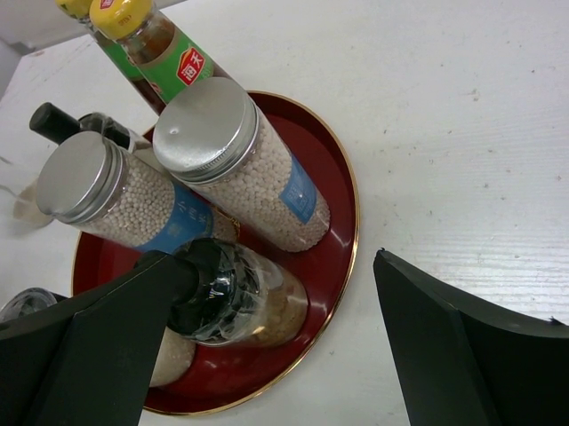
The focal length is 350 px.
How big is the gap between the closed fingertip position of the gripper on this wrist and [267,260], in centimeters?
8.7

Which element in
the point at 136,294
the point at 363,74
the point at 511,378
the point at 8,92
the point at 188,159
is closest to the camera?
the point at 511,378

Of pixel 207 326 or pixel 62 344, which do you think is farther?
pixel 207 326

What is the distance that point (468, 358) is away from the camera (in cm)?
7.2

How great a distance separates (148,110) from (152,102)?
205 mm

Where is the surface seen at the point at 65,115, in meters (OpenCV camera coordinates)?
(-0.167, -0.076, 0.262)

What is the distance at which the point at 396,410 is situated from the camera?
0.758 ft

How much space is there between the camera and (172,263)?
0.146m

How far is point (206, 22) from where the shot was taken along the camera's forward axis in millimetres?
474

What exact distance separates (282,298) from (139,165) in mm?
128

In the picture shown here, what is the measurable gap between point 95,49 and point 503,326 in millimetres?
681

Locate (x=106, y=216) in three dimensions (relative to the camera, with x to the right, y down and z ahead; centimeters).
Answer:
(-10.5, 0.0, 20.4)

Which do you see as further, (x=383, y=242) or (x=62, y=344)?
(x=383, y=242)

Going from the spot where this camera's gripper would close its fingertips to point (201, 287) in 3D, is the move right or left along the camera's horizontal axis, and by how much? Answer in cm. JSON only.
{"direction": "left", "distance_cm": 3.9}

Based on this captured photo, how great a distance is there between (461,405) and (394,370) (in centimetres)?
18.1

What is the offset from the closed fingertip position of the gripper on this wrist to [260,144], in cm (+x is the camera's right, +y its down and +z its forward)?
(-0.9, -5.7, 3.3)

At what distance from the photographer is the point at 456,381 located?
3.07 inches

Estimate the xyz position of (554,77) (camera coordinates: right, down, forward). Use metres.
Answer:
(0.209, -0.108, 0.270)

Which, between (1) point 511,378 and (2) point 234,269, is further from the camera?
(2) point 234,269

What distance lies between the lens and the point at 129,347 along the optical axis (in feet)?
0.345

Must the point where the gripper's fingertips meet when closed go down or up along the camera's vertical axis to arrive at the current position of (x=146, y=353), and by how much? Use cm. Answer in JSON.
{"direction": "down", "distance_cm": 2.7}

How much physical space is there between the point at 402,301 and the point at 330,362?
16.5 centimetres

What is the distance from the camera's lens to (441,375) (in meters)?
0.086

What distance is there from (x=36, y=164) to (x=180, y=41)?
0.439 meters

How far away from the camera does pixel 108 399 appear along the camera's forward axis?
0.307 feet

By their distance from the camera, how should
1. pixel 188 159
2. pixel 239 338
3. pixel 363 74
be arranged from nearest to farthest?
pixel 188 159
pixel 239 338
pixel 363 74

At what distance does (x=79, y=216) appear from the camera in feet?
0.641
